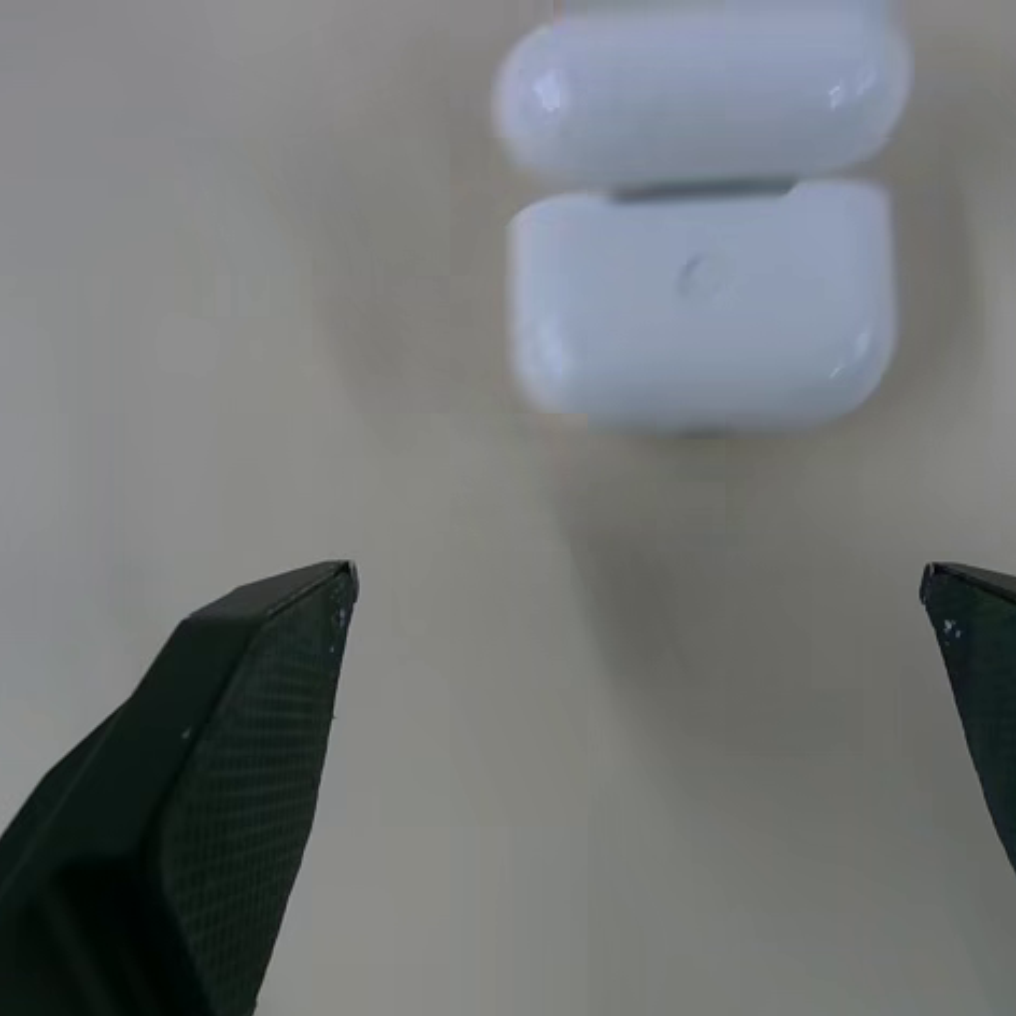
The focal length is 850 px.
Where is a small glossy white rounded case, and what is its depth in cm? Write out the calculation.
Pixel: (685, 313)
Endpoints: (513, 320), (893, 300)
Size in the image = √((893 − 513)² + (320 − 300)²) = 381 px
Real size ≈ 4.5 cm
Distance from the camera = focal length × real size / size in the image = 850 × 4.5 / 381 = 10.0 cm
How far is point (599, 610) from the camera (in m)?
0.129
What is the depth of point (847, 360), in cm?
9.7
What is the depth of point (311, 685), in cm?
8.6
